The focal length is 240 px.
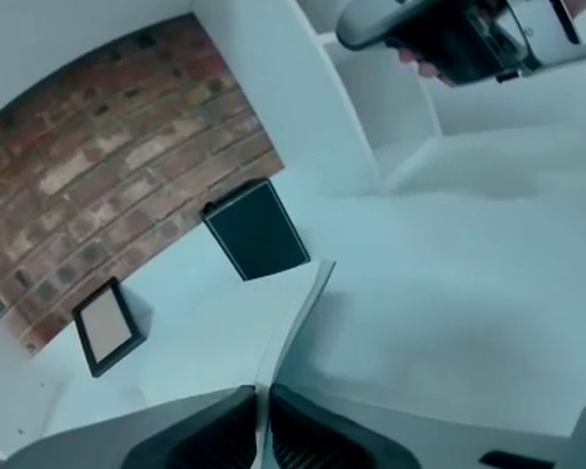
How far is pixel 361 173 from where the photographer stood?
0.397 meters

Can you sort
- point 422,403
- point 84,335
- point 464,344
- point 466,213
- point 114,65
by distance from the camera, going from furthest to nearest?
1. point 114,65
2. point 84,335
3. point 466,213
4. point 464,344
5. point 422,403

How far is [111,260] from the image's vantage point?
1.356ft

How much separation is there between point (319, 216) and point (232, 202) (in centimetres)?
19.3

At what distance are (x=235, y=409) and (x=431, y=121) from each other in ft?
2.075

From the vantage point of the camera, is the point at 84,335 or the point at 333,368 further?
the point at 84,335

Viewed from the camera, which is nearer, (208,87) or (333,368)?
(333,368)

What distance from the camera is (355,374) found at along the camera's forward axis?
0.516 feet

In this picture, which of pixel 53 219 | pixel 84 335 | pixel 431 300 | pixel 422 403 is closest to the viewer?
pixel 422 403

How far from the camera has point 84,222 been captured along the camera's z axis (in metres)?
0.378

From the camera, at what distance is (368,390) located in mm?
143

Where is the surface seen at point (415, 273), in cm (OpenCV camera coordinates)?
(11.7, 3.4, 21.9)

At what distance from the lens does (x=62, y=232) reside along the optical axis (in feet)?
1.155

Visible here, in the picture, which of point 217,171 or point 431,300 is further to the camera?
point 217,171

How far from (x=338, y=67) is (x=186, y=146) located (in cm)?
43.0

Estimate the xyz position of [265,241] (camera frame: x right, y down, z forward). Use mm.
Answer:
(-31, 8, 266)

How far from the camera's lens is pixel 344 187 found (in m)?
0.444

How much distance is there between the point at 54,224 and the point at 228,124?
1.457 feet

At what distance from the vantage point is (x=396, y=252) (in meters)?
0.253

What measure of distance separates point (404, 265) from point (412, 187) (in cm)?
17.8

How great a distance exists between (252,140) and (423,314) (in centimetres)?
53.5

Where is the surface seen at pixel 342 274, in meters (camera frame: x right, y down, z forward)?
(0.054, 0.043, 0.257)

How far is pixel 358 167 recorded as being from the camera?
394 millimetres
